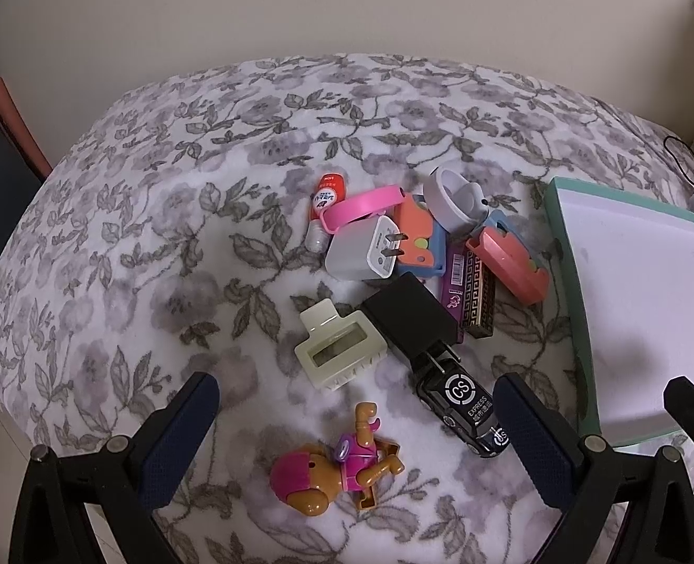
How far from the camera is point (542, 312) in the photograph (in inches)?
8.41

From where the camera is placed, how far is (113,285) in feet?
0.880

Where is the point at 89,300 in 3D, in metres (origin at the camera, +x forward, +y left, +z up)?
(0.263, 0.276, -0.019)

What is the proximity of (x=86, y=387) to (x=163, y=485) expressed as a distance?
0.253 meters

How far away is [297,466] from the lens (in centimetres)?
15.5

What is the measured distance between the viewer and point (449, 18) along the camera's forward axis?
0.363 meters

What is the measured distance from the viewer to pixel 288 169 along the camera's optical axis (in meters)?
0.309

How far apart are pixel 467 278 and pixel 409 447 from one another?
4.84 inches

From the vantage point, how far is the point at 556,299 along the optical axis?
0.712 ft

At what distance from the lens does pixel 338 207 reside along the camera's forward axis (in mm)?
224

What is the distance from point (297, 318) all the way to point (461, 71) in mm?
441

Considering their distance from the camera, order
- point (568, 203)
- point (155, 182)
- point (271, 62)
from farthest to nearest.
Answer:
1. point (271, 62)
2. point (155, 182)
3. point (568, 203)

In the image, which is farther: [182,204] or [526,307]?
[182,204]

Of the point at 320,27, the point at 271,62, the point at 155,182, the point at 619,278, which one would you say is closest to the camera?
the point at 619,278

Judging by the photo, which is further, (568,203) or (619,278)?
(568,203)

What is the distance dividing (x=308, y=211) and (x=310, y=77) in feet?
0.927

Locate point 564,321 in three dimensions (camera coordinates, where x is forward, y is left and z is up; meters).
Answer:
(0.207, -0.168, -0.031)

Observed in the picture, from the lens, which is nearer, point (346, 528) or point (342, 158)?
point (346, 528)

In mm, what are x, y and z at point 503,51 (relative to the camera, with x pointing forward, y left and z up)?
(378, -252, 377)

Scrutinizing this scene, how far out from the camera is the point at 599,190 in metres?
0.233

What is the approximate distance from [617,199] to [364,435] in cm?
32.1

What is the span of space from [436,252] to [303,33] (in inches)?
19.30

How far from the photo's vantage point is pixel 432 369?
0.609 feet
